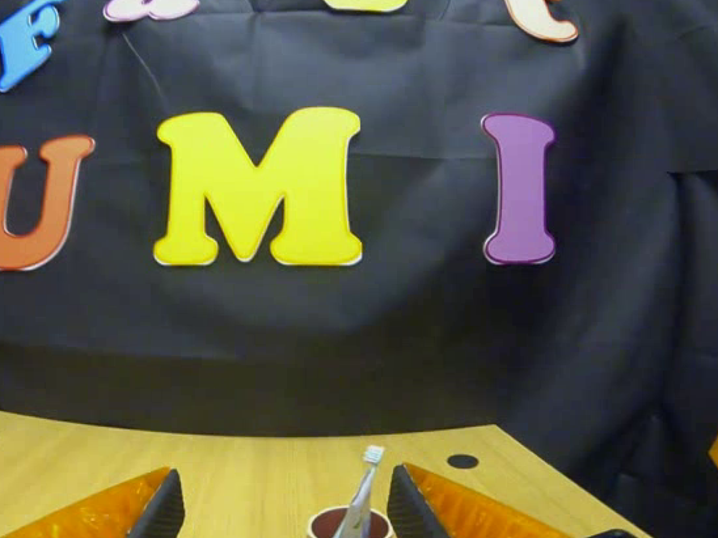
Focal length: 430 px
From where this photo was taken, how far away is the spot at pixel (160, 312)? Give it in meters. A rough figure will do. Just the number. 0.49
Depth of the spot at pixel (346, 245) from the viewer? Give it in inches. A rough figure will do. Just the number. 21
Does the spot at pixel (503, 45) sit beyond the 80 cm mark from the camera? no
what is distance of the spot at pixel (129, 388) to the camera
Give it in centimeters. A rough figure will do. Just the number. 48
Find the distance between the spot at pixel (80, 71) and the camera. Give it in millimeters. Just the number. 448
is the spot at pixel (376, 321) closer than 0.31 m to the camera no
